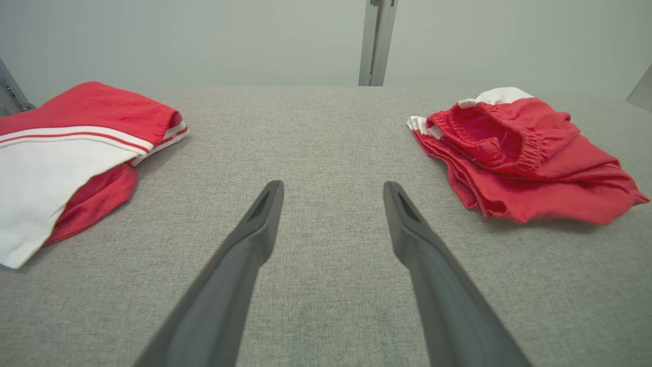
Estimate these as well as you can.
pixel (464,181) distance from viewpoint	22.4 centimeters
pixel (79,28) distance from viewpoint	57.0 centimeters
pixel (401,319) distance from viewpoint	15.3 centimeters
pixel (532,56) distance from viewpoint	72.4 centimeters
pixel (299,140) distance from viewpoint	27.9 centimeters
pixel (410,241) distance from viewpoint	7.9 centimeters
